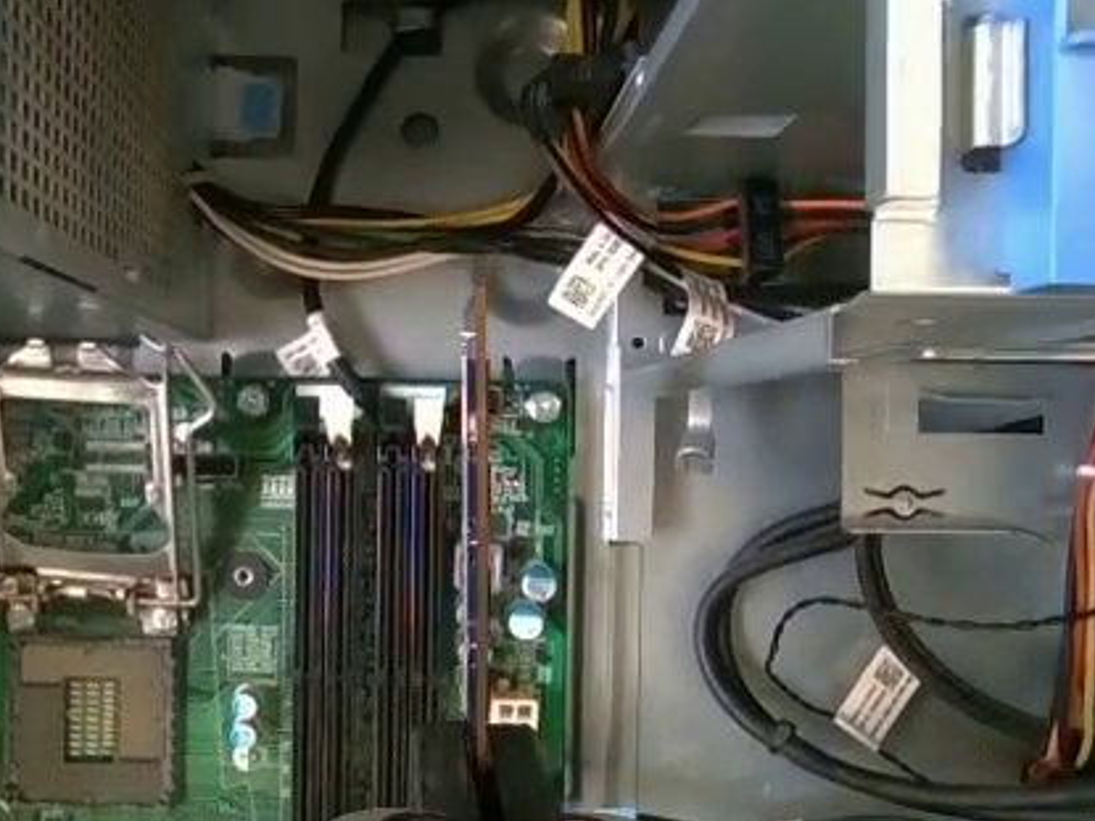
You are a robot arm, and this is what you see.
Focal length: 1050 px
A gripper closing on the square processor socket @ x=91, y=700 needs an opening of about 40 millimetres.
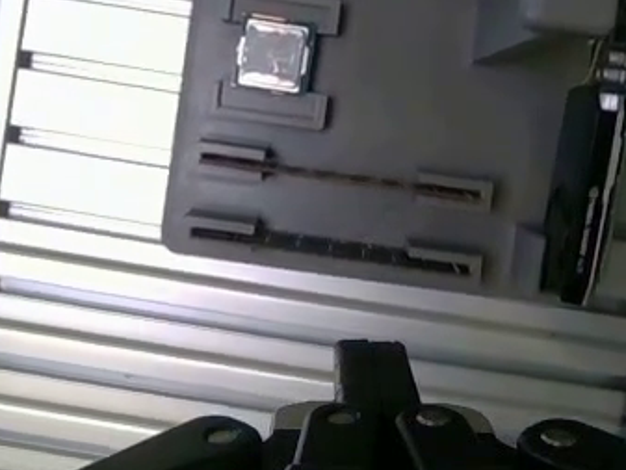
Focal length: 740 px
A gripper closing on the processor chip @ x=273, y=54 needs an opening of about 35 millimetres.
